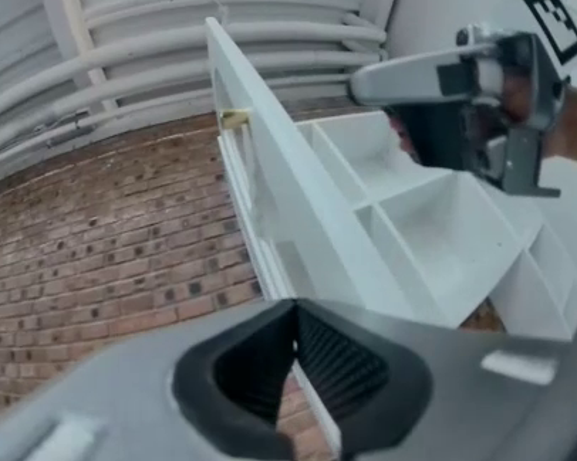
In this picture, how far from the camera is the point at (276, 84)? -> 39.5 inches
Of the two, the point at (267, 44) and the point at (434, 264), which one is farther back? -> the point at (267, 44)
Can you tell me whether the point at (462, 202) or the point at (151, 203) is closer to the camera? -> the point at (462, 202)
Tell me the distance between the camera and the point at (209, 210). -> 30.2 inches
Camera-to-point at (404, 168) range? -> 31.6 inches
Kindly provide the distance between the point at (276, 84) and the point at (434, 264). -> 44.9 inches
